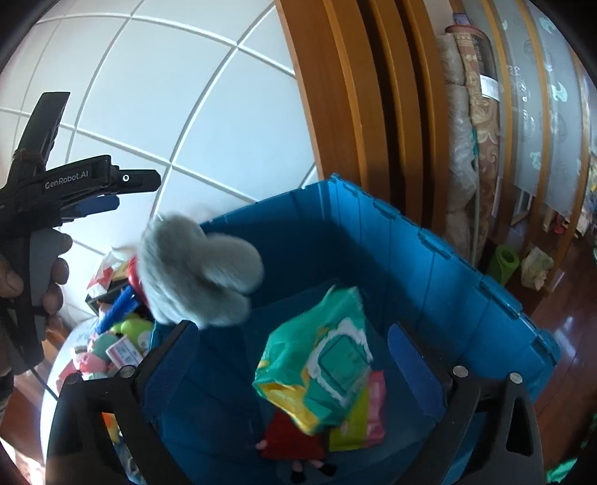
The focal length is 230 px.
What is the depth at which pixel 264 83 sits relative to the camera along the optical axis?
571mm

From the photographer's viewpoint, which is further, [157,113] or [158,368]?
[157,113]

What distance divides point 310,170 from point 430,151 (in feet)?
1.51

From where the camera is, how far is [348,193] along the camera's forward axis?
0.49 m

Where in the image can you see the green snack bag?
[321,358]

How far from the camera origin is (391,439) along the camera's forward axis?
29.4 centimetres

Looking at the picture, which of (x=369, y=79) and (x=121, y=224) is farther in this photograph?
(x=121, y=224)

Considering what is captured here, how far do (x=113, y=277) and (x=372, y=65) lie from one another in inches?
43.29

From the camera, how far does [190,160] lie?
0.65m

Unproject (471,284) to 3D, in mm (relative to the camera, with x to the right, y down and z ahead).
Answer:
(219, 39, 224)

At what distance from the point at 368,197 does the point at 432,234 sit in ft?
0.53

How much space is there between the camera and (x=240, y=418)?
0.33 meters

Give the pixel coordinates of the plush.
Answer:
(202, 272)

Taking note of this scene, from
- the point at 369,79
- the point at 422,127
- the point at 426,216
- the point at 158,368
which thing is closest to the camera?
the point at 158,368

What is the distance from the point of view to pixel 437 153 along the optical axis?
67.3 centimetres

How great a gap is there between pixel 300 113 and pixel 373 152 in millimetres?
266

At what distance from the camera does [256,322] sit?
627 millimetres

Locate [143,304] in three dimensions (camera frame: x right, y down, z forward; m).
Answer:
(-0.498, 0.168, 0.630)

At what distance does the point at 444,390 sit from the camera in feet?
0.19
